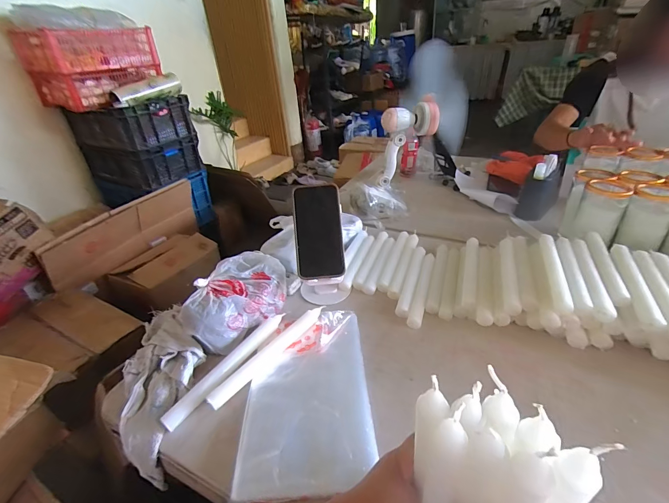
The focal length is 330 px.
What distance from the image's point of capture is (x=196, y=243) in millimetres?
1585

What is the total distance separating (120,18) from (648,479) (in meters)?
2.658

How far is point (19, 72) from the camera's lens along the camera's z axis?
1934 mm

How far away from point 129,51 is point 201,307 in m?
2.031

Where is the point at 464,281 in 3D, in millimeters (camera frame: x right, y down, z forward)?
(225, 51, 580)

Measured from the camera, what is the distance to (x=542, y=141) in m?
1.097

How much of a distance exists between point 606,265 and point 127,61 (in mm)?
2325

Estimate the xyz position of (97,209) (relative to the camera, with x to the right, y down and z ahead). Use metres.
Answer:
(-1.344, -0.241, 1.902)

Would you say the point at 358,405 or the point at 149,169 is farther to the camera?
the point at 149,169

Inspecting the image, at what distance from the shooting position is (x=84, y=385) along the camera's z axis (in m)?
0.952

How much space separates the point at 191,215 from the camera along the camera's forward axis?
1.867 metres

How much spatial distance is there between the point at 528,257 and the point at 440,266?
14.7 cm

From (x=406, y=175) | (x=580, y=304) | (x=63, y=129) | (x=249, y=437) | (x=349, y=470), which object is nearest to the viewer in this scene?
(x=349, y=470)

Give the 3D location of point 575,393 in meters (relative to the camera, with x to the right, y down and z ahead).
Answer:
(0.298, 0.175, 0.414)

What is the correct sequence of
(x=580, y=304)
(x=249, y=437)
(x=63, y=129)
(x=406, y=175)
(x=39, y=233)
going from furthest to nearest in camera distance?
(x=63, y=129), (x=39, y=233), (x=406, y=175), (x=580, y=304), (x=249, y=437)

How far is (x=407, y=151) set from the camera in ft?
3.576

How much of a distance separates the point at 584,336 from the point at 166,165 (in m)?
1.891

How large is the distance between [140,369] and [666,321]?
27.63 inches

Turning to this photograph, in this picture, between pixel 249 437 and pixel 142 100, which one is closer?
pixel 249 437

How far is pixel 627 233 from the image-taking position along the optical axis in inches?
24.50

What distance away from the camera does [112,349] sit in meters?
1.024

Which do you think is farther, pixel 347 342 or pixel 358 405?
pixel 347 342

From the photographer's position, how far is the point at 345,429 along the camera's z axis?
1.297 feet
